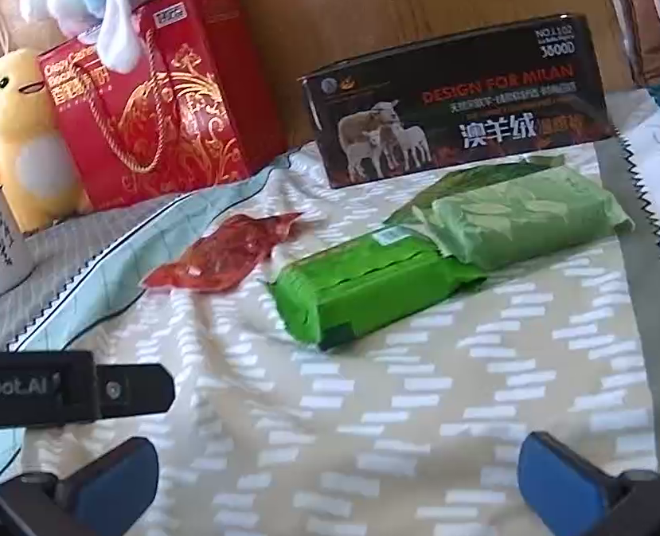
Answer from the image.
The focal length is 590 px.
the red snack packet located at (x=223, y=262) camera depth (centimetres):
32
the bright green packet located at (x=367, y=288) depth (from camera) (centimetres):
21
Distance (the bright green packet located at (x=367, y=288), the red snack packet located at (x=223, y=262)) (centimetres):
13
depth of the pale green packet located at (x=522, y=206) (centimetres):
23
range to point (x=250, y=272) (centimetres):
31
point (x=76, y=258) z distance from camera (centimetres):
43
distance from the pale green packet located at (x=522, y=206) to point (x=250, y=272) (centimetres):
14
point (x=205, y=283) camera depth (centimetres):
31
